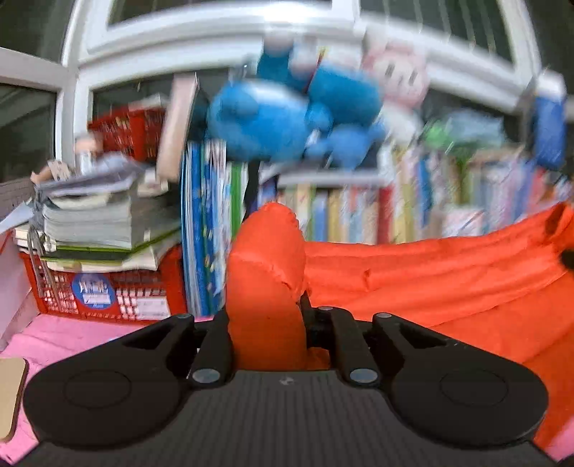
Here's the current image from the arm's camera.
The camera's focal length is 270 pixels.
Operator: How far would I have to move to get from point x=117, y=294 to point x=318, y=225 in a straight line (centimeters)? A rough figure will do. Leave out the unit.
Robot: 37
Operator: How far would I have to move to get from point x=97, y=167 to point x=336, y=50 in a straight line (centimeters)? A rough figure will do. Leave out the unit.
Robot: 52
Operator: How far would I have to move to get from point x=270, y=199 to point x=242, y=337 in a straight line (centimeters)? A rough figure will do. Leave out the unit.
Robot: 35
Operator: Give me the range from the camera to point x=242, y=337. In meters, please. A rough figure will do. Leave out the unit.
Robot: 0.08
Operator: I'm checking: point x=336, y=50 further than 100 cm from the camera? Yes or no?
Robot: no
